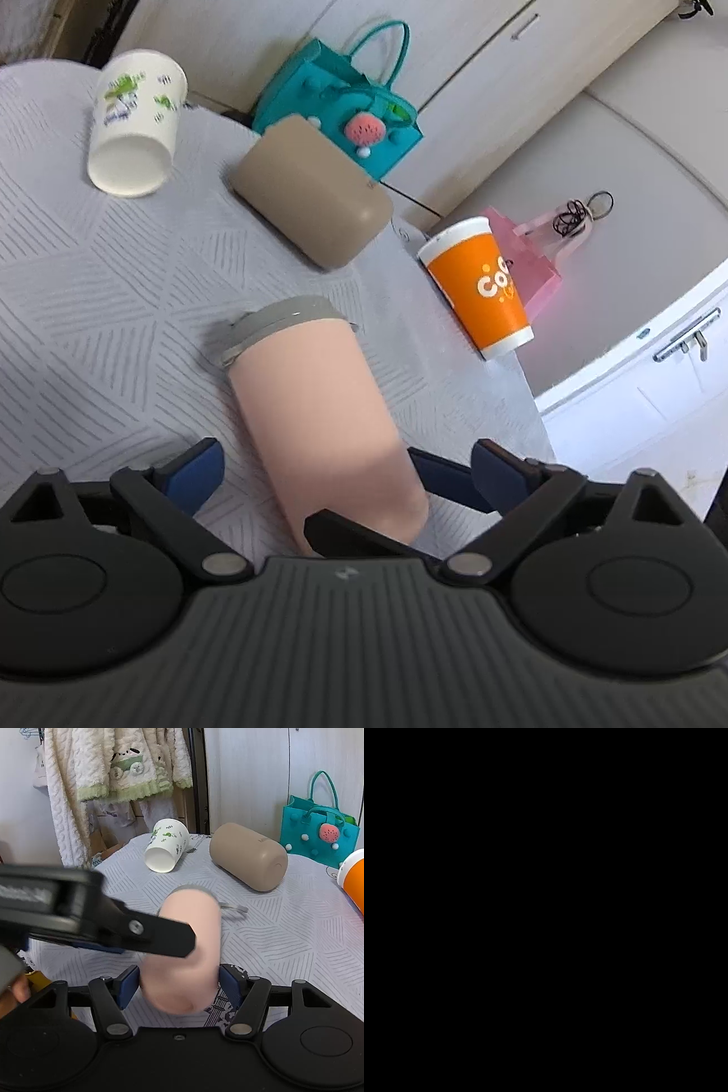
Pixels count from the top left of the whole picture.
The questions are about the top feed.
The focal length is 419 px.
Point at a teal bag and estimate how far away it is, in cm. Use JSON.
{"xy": [339, 101], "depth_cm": 65.1}
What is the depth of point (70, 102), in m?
0.22
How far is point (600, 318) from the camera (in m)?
0.80
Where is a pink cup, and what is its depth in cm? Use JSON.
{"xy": [317, 415], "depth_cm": 16.1}
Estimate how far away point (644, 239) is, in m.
0.74
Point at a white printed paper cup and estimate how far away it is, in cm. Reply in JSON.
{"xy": [135, 127], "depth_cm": 18.2}
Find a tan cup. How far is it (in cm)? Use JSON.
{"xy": [314, 190], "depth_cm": 26.3}
